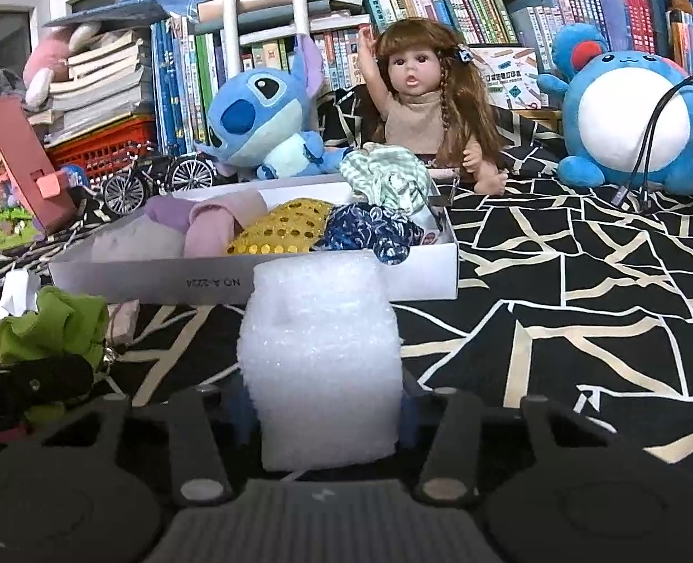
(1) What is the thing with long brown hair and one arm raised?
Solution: It is a doll in a beige top.
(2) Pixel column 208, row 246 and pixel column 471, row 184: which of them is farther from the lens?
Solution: Pixel column 471, row 184
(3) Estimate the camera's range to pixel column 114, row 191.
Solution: Roughly 57.3 cm
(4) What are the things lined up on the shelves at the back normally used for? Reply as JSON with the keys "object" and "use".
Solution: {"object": "books", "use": "reading"}
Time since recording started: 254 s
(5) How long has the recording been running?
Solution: 254 s
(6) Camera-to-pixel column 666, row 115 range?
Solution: Roughly 34.1 cm
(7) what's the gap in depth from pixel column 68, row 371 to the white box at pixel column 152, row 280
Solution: Roughly 11.4 cm
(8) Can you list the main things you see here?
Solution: Plush toys, a doll, books, a model bicycle, a box of fabric items, white foam
